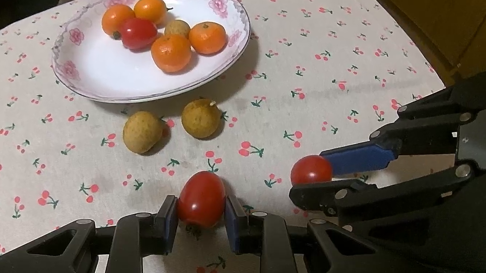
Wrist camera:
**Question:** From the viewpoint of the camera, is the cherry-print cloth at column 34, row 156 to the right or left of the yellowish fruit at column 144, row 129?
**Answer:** left

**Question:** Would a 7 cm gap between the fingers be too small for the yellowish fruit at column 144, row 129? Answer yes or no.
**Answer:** No.

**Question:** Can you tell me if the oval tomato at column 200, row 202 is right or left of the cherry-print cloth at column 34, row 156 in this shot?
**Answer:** right

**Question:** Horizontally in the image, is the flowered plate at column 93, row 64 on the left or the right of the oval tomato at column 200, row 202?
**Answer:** left

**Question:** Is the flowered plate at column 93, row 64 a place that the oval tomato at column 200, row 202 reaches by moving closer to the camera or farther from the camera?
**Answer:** farther

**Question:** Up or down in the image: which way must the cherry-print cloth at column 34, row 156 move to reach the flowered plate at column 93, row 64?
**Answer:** up

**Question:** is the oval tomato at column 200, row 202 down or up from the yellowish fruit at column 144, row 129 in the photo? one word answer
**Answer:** down

